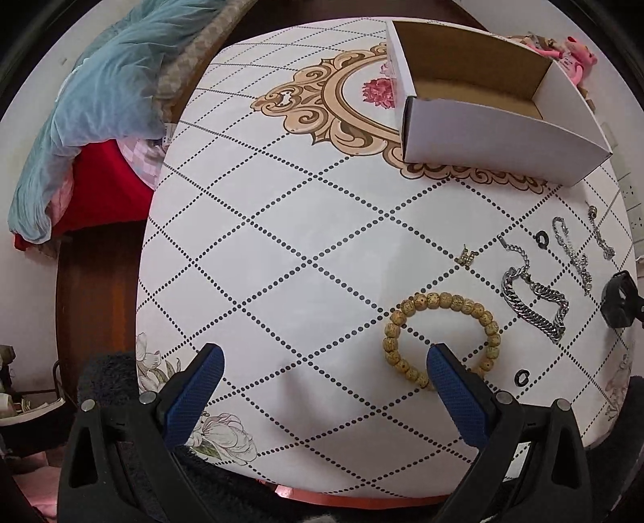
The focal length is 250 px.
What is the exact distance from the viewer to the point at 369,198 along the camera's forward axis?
17.1cm

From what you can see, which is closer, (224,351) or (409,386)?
(409,386)

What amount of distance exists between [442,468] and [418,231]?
184 mm

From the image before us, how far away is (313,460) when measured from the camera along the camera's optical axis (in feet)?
0.49

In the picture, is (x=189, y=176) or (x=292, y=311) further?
(x=189, y=176)

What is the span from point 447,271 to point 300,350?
0.11 meters

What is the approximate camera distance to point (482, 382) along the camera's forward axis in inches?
2.83

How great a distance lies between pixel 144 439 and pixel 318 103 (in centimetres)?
26.1

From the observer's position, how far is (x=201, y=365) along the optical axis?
0.09 meters

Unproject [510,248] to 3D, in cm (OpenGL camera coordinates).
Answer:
(13.7, 1.8, -14.4)

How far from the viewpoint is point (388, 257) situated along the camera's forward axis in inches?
6.38

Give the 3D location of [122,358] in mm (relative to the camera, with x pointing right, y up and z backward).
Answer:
(-246, -104, -214)

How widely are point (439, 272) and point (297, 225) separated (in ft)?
0.35

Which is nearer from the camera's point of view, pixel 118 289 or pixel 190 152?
pixel 190 152

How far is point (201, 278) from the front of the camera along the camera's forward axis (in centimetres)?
18.9

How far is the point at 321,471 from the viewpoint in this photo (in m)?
0.15

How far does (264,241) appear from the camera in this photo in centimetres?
18.2

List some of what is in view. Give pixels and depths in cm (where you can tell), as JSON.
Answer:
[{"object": "open white box", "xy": [482, 100], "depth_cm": 15.9}, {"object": "wooden bead bracelet", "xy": [443, 334]}, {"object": "white tabletop", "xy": [281, 241], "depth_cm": 17.9}, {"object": "thick silver chain", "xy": [535, 299]}]
